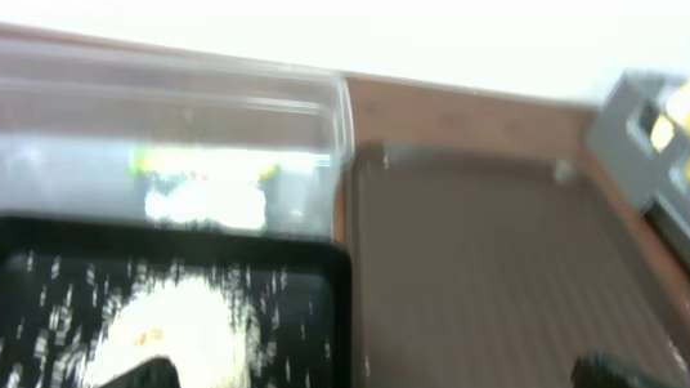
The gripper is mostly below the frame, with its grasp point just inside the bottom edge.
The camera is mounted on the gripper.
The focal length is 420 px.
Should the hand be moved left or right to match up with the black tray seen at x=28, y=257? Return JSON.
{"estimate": "left"}
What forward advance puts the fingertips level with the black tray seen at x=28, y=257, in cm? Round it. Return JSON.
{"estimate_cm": 20}
